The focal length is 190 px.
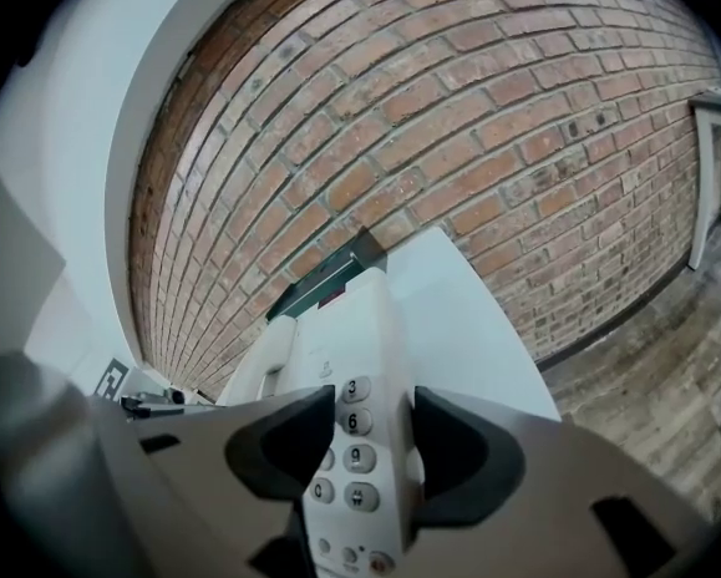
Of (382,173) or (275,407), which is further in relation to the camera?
(382,173)

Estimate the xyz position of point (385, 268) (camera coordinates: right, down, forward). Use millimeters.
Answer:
(45, -37, 336)

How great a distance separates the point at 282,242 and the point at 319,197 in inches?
5.55

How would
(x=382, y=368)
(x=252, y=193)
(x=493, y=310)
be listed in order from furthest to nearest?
(x=252, y=193)
(x=493, y=310)
(x=382, y=368)

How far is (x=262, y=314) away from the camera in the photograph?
56.8cm

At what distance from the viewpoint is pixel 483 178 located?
281mm

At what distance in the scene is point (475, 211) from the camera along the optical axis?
0.32 meters

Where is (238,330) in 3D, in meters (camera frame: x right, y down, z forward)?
(-0.467, 0.155, 0.645)

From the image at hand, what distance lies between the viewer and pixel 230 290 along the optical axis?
1.762 ft

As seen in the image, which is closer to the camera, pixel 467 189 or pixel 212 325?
pixel 467 189

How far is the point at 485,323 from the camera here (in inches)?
5.48

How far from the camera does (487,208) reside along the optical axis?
307 millimetres

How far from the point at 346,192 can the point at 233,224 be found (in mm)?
300

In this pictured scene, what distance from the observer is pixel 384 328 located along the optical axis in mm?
119

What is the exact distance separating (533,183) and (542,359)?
63.6 centimetres

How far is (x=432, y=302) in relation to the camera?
203mm

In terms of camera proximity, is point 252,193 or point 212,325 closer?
point 252,193

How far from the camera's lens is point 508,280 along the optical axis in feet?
1.23

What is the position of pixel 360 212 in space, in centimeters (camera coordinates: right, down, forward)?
(-0.1, -15.1, 35.8)

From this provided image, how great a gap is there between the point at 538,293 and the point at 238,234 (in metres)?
0.79

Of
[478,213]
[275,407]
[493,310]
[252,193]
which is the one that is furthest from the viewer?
[252,193]

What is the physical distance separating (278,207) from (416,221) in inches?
11.47

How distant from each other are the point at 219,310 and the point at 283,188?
0.52 meters
